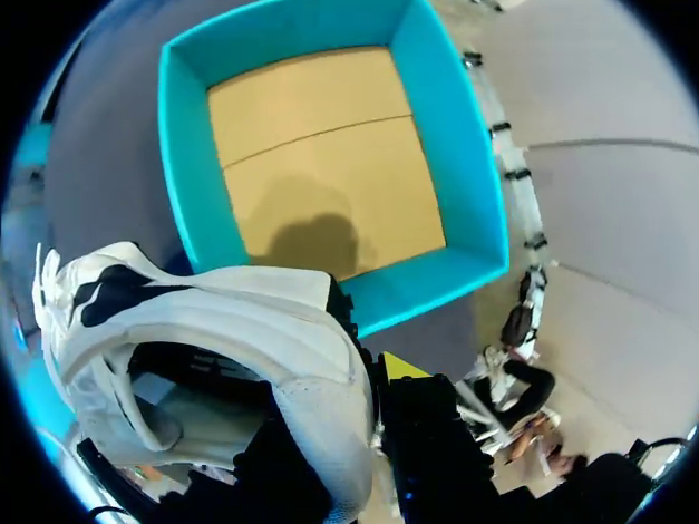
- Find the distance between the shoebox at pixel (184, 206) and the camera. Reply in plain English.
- The estimated depth of the shoebox at pixel (184, 206) from the camera is 16.5 centimetres.
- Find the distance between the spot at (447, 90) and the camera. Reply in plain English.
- The estimated depth of the spot at (447, 90) from the camera is 19.5 centimetres.
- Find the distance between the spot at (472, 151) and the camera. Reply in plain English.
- The estimated depth of the spot at (472, 151) from the camera is 20.7 centimetres.
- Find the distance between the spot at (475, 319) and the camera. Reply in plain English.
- The estimated depth of the spot at (475, 319) from the camera is 40.5 centimetres.
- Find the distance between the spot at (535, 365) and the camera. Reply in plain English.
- The estimated depth of the spot at (535, 365) from the camera is 135.2 centimetres.
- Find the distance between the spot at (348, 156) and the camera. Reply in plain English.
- The estimated depth of the spot at (348, 156) from the camera is 29.7 centimetres.
